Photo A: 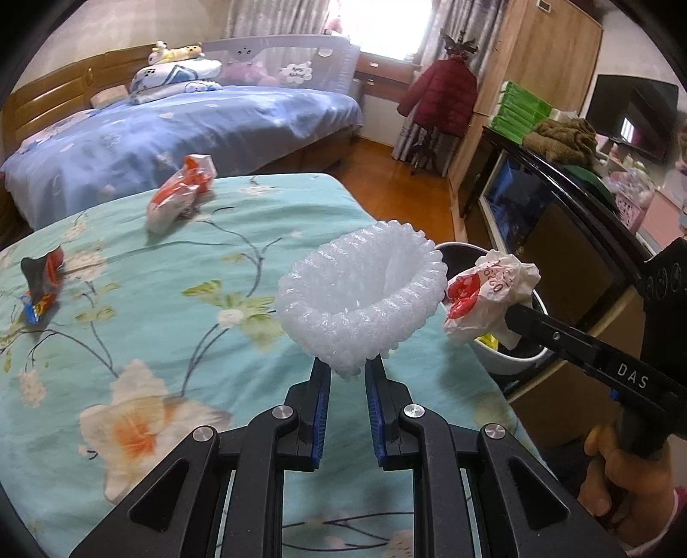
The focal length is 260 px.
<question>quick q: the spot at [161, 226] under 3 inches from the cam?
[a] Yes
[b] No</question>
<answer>b</answer>
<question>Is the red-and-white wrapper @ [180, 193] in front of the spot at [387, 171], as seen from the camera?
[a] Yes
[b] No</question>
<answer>a</answer>
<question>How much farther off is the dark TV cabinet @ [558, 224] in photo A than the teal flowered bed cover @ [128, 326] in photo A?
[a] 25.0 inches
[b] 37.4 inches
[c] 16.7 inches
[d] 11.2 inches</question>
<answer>d</answer>
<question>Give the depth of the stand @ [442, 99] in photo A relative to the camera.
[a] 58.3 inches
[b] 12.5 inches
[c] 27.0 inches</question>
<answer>a</answer>
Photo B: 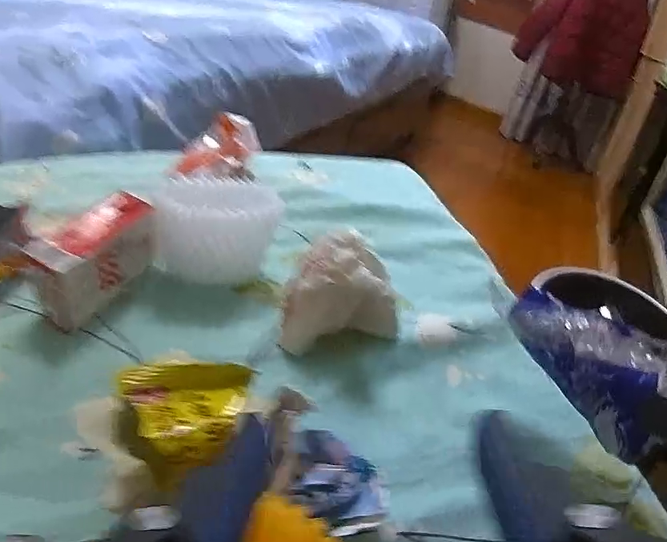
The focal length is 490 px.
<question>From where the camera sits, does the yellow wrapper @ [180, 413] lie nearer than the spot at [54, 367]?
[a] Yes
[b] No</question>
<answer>a</answer>
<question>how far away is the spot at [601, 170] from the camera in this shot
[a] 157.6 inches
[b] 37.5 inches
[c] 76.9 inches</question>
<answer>c</answer>
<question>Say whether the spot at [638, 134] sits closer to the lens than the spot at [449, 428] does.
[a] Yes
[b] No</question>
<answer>b</answer>
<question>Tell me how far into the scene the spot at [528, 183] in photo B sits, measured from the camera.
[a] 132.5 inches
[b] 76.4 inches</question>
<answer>b</answer>
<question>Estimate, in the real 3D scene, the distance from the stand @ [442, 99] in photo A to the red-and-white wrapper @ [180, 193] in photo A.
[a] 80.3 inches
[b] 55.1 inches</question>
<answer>a</answer>
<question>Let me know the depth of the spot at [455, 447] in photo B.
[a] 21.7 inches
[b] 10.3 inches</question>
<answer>b</answer>
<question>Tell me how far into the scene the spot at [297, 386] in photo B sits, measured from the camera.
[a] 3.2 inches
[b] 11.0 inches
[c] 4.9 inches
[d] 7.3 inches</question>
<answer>b</answer>
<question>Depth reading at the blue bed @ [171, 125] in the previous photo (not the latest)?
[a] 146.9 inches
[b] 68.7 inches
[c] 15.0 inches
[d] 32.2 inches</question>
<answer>c</answer>
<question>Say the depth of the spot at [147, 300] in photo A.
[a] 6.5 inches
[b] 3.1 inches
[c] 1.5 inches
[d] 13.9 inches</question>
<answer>a</answer>
